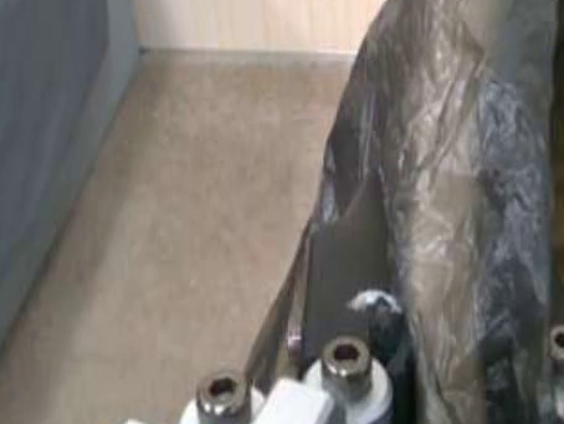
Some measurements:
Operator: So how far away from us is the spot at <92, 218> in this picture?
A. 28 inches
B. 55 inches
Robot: A
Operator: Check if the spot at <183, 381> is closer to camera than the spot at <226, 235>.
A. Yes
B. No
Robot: A
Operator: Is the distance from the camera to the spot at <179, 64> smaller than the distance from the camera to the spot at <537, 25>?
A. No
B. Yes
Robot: A
